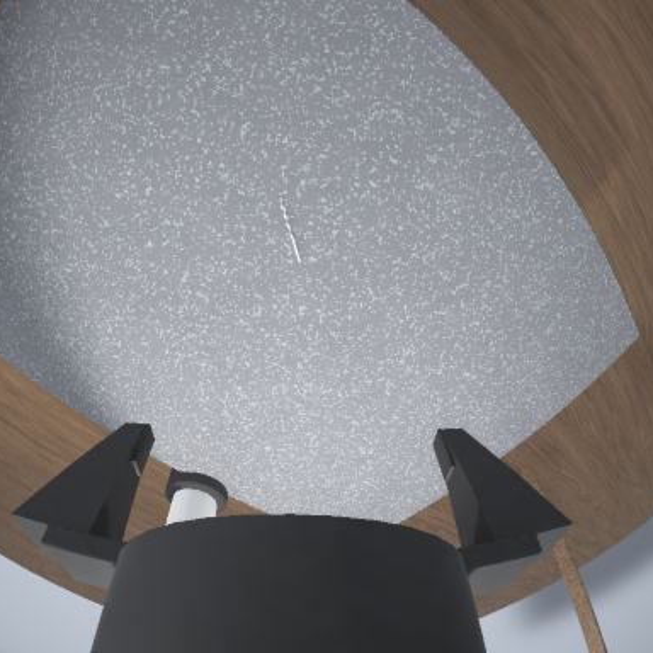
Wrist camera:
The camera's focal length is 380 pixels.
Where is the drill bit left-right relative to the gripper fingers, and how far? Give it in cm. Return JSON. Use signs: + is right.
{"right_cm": -0.5}
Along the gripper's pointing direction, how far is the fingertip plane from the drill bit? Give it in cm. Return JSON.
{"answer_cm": 22.8}
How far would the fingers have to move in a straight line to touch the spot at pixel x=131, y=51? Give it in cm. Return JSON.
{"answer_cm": 31.2}
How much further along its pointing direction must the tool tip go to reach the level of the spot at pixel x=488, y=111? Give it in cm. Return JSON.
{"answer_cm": 22.7}
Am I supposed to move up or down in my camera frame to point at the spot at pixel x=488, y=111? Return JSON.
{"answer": "up"}
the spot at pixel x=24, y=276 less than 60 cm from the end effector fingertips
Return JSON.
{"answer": true}
